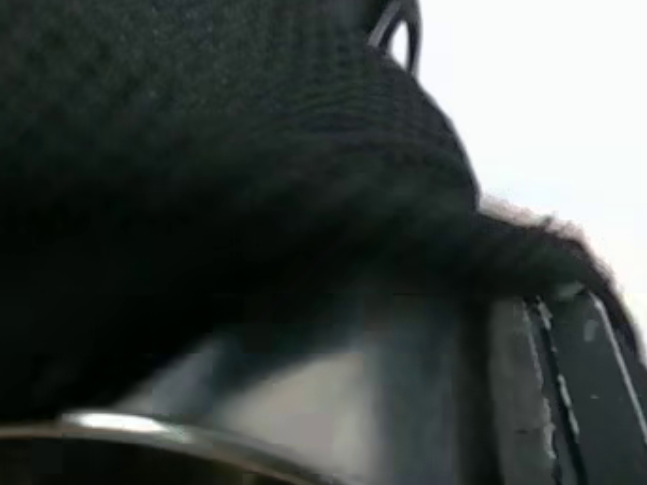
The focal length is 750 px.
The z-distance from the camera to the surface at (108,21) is 6.2 cm.
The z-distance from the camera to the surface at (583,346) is 6.4 cm.
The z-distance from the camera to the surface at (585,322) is 6.5 cm.
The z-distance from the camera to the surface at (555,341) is 6.4 cm.
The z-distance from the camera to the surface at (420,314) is 6.3 cm.
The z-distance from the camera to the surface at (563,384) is 6.2 cm.
